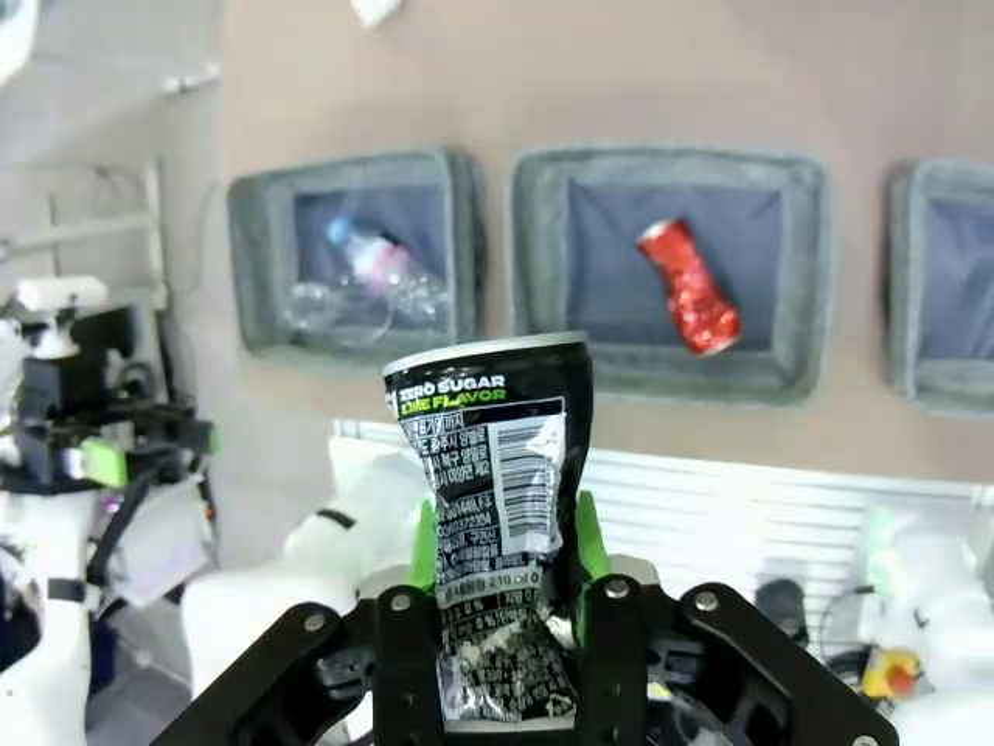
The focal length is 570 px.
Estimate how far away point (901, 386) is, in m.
0.41
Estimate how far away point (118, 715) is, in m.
2.89
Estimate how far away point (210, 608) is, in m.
0.58
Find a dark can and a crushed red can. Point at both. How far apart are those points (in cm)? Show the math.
Dark can: pixel (494, 415), depth ~ 11.0 cm
Crushed red can: pixel (705, 319), depth ~ 48.5 cm
Gap across the image ~ 20.2 cm
Depth gap = 48.5 - 11.0 = 37.5 cm
Total distance = sqrt(gap across the image**2 + depth gap**2) = sqrt(20.2**2 + 37.5**2) = 42.6 cm
